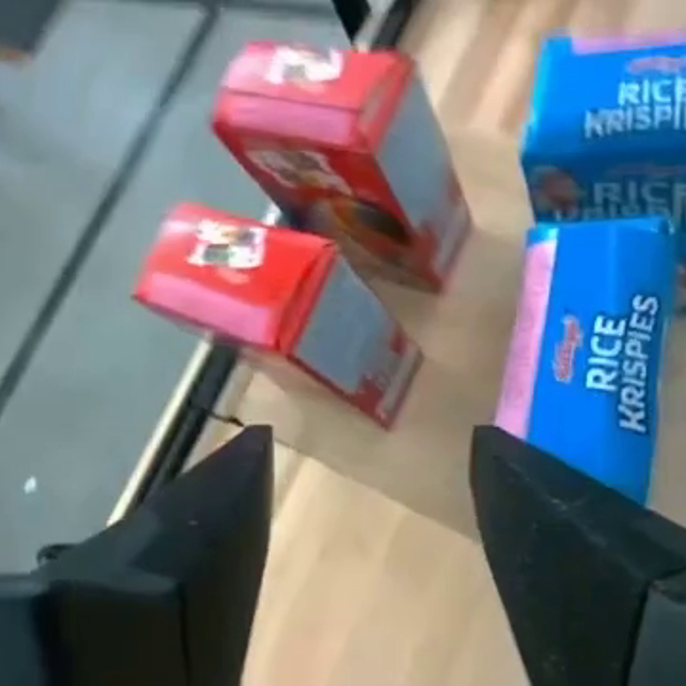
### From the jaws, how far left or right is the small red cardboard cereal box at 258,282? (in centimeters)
Maybe 3.2 centimeters left.

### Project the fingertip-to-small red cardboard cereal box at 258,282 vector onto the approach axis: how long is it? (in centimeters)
9.7 centimeters or so.

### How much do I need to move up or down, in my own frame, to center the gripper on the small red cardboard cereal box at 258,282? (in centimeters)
Go 0.8 centimeters up.

